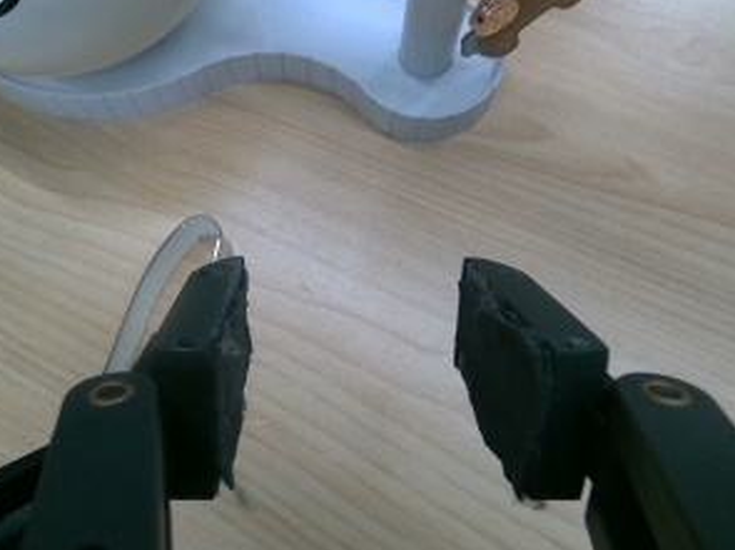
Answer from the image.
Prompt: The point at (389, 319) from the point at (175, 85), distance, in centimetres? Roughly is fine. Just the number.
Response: 12

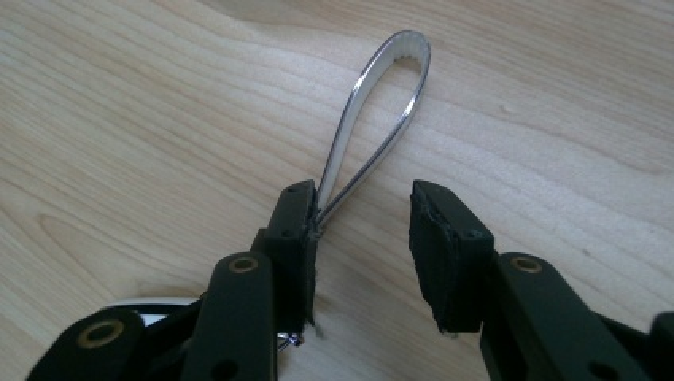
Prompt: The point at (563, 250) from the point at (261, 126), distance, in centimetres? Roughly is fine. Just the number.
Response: 12

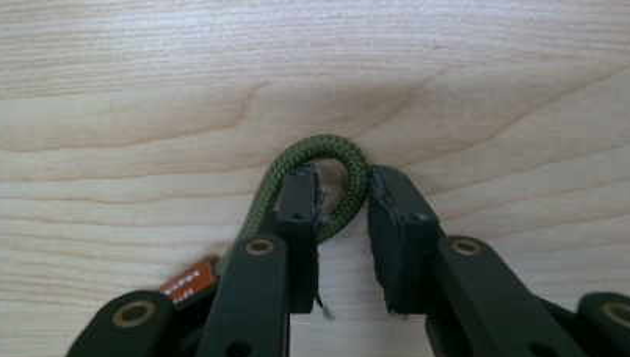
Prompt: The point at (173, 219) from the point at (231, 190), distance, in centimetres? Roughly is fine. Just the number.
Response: 3

